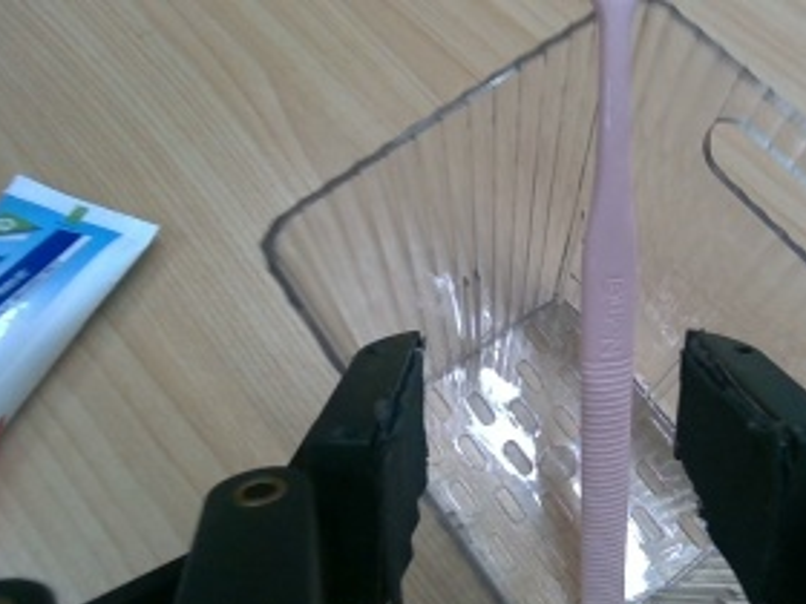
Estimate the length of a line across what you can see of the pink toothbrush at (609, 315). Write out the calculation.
True span ≈ 1.1 cm
Edges: (582, 315), (633, 316)
Span in the image = √((633 - 582)² + (316 - 315)²) = 51 px
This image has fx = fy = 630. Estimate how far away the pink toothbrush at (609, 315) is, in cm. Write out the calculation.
Depth = focal length × true span / span in the image = 630 × 1.1 / 51 = 13.6 cm
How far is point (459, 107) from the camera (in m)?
0.115
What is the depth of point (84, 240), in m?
0.214
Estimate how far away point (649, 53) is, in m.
0.126
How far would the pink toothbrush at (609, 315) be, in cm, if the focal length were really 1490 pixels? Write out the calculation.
Depth = focal length × true span / span in the image = 1490 × 1.1 / 51 = 32.1 cm
